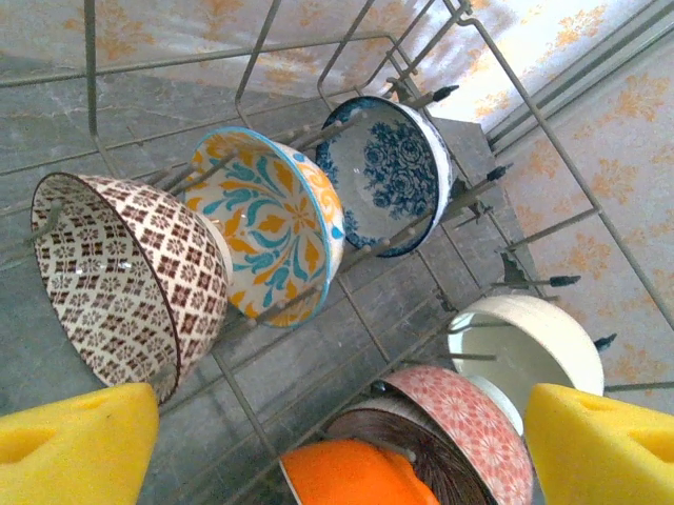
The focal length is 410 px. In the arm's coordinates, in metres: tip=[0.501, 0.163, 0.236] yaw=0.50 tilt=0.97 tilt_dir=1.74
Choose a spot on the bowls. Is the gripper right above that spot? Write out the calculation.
Bowls: at (126, 284)
Spot straight below the gripper: (202, 428)
Gap right in the picture ≈ -0.060 m
Gap up in the picture ≈ 0.077 m
Picture right, in the arm's axes = (cos(yaw), sin(yaw)) = (cos(0.50), sin(0.50)) = (0.878, 0.479)
Picture up, in the arm's axes = (-sin(yaw), cos(yaw)) = (-0.479, 0.878)
Move = gap right × picture right + gap up × picture up = -0.060 × (0.878, 0.479) + 0.077 × (-0.479, 0.878) = (-0.090, 0.039) m
Target = tip + move = (0.501, 0.163) + (-0.090, 0.039) = (0.411, 0.202) m
Distance to move = √((-0.090)² + 0.039²) = 0.098 m
Lined up (within 0.02 m)? 0.098 ≥ 0.02, so no
